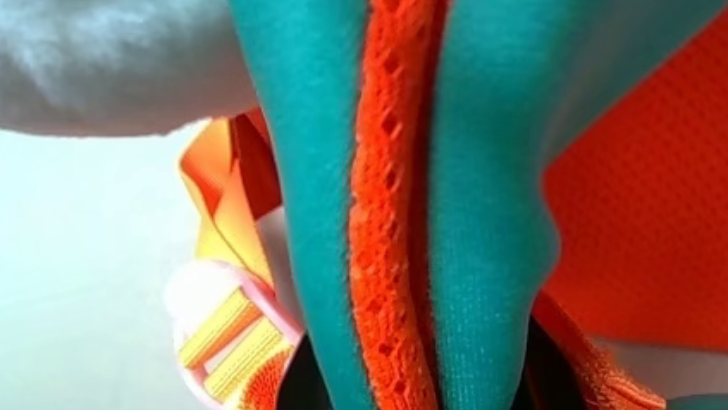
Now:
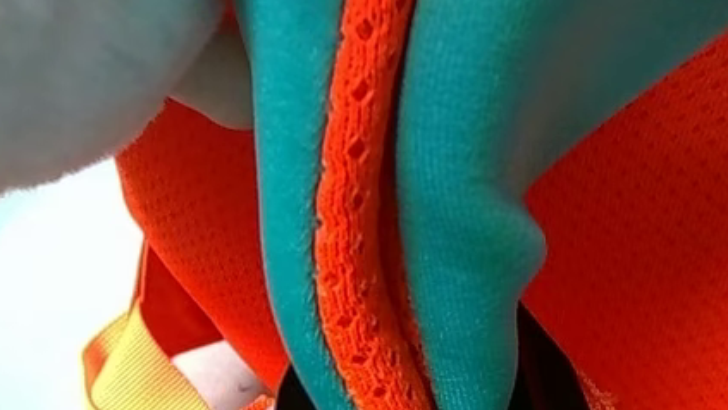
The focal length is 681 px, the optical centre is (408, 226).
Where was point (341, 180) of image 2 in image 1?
moved
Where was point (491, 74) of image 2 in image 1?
moved
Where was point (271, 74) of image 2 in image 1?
moved
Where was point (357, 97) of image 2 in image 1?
moved
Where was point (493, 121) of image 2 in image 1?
moved
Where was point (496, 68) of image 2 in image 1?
moved
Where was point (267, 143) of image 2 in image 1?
moved
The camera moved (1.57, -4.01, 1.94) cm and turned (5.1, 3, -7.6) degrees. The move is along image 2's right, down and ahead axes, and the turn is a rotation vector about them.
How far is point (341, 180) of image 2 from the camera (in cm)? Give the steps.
In image 1: it moved, so can't triangulate
Estimated depth ≈ 6.5 cm
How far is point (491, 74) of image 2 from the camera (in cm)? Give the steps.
In image 1: it moved, so can't triangulate
Estimated depth ≈ 6.0 cm
